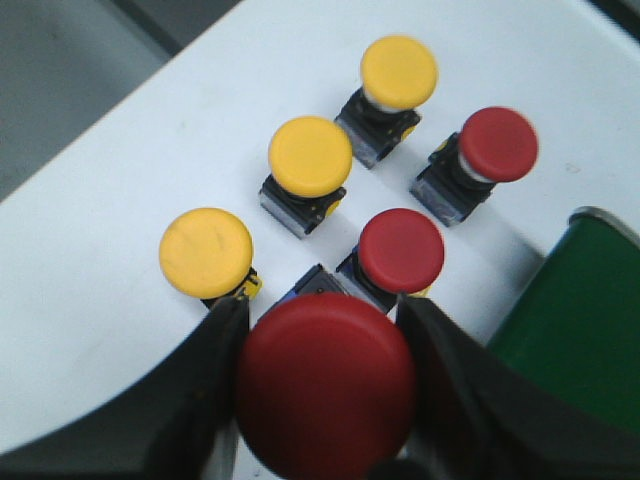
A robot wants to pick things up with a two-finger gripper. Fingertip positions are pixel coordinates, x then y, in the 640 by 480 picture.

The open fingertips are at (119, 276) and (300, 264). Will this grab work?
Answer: Yes

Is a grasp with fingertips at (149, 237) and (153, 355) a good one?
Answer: No

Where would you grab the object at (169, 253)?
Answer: [[148, 292], [271, 238]]

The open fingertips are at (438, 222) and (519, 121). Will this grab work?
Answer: Yes

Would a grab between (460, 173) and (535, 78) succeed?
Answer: No

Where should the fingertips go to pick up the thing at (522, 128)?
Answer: [[435, 124], [516, 207]]

